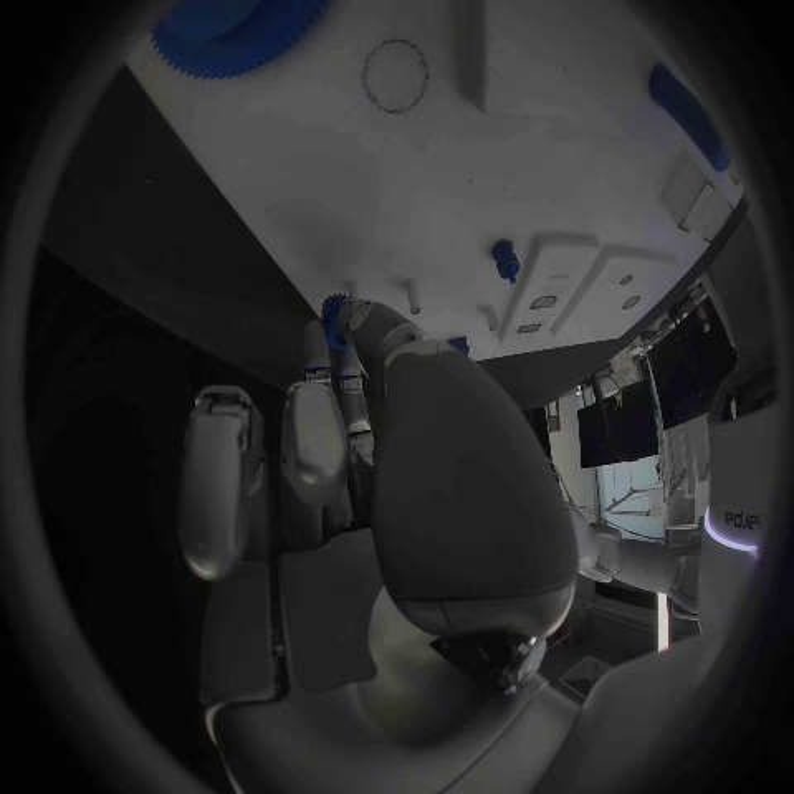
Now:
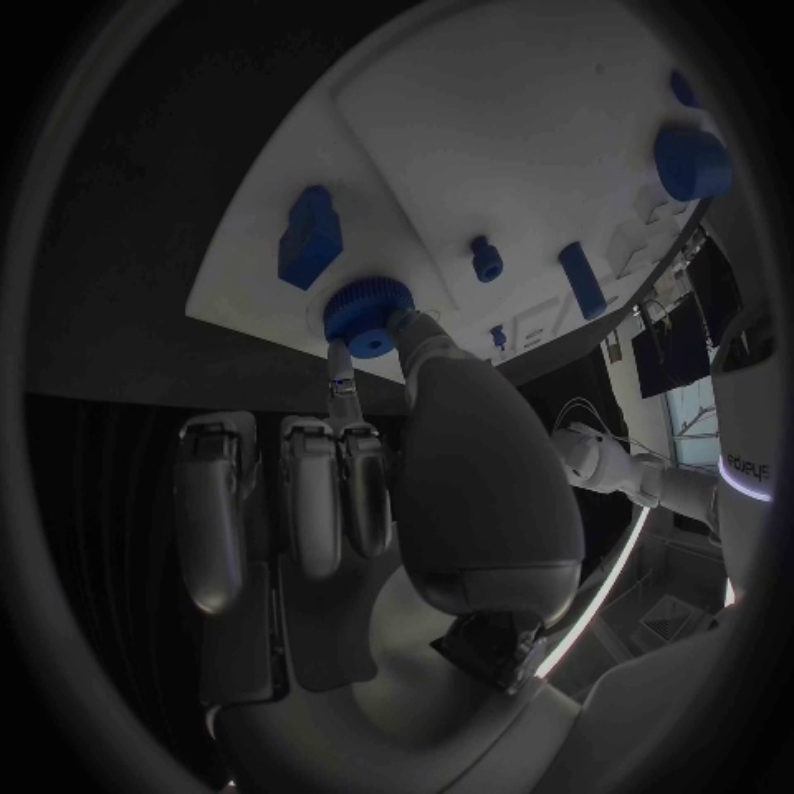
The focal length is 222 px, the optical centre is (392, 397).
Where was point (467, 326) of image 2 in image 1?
[464, 191]
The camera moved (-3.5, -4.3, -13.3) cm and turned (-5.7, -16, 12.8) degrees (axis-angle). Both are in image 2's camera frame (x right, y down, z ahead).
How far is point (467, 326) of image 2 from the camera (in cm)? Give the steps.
In image 1: (464, 191)
Lens distortion: too large to triangulate
Estimated depth ≈ 20.2 cm
